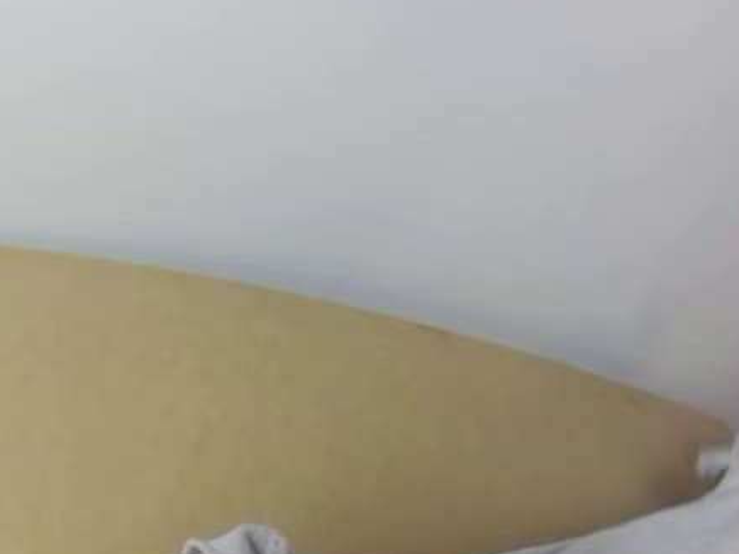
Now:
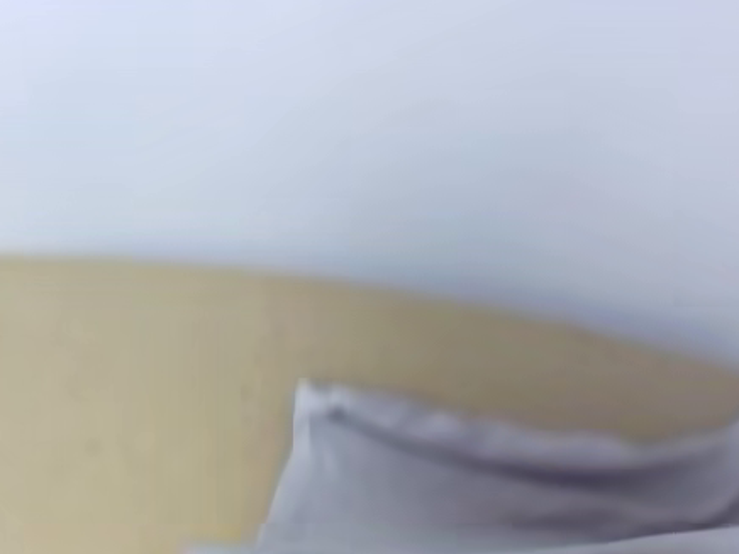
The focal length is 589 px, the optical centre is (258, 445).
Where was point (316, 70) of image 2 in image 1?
[189, 74]
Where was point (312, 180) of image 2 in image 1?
[180, 175]
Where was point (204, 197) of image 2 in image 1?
[84, 189]
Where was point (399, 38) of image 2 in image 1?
[261, 47]
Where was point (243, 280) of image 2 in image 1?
[113, 268]
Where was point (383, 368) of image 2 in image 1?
[238, 337]
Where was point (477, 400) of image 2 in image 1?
[329, 367]
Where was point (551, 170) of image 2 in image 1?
[398, 169]
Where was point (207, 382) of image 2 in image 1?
[69, 334]
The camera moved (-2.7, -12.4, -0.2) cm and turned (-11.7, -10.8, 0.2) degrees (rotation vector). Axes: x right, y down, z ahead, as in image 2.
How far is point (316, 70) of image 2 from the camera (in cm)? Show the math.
Match in image 1: (189, 74)
Lens distortion: too large to triangulate
Estimated depth ≈ 34.6 cm
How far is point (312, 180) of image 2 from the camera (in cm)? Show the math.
Match in image 1: (180, 175)
Lens distortion: too large to triangulate
Estimated depth ≈ 42.6 cm
